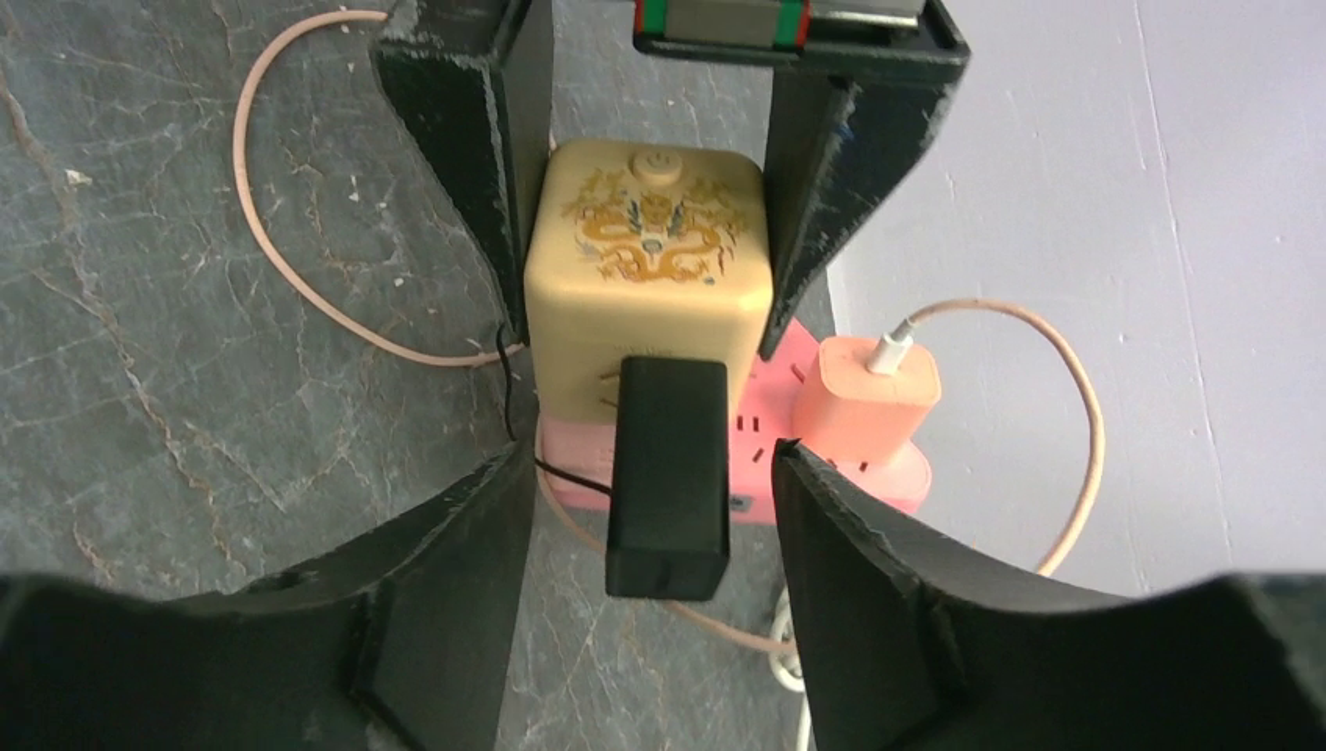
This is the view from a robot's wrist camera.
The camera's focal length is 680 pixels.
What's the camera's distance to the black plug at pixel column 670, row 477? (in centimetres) Estimated at 14.1 cm.
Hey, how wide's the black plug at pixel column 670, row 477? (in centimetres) I'd estimate 2.4 cm.
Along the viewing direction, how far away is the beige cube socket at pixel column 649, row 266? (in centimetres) About 14.9 cm from the camera.
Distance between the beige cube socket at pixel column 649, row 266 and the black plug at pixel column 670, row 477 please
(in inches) Around 1.8 in, point to point.
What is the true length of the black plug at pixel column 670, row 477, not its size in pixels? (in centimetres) I'd guess 5.4 cm.
